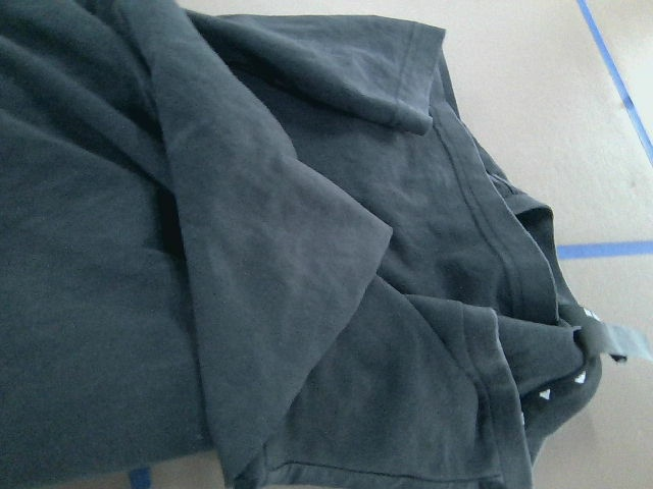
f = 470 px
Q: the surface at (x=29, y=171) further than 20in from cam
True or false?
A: False.
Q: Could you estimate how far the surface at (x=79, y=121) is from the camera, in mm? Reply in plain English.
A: The surface at (x=79, y=121) lies at roughly 220mm from the camera.
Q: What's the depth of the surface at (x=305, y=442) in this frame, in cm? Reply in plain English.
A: The surface at (x=305, y=442) sits 20cm from the camera.
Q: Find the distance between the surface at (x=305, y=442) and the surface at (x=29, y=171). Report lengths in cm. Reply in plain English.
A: A straight line from the surface at (x=305, y=442) to the surface at (x=29, y=171) would be 17cm long.
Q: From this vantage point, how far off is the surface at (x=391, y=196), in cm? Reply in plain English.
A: The surface at (x=391, y=196) lies at roughly 26cm from the camera.
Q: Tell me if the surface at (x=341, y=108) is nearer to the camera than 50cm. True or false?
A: True.
